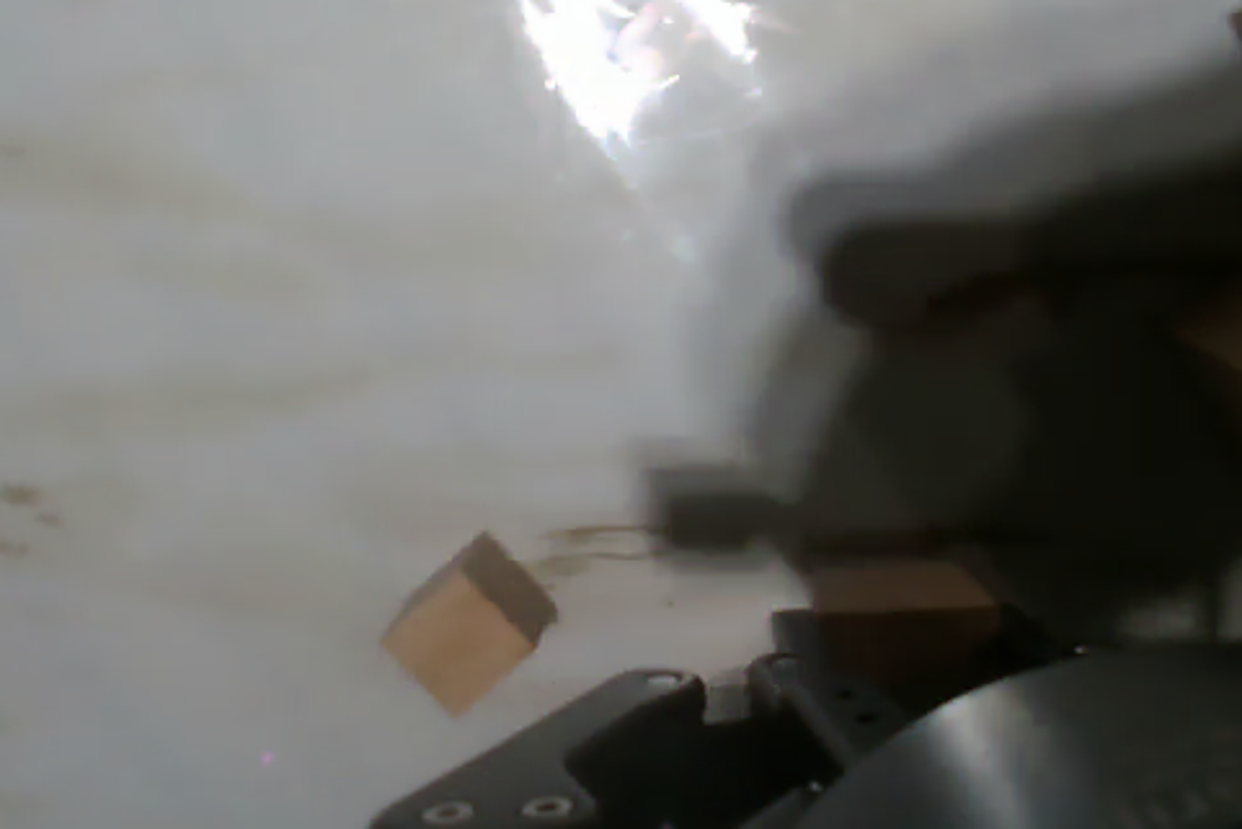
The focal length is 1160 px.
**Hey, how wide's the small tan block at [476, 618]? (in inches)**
1.7 inches.

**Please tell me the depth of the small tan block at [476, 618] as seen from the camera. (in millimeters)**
305 millimeters.

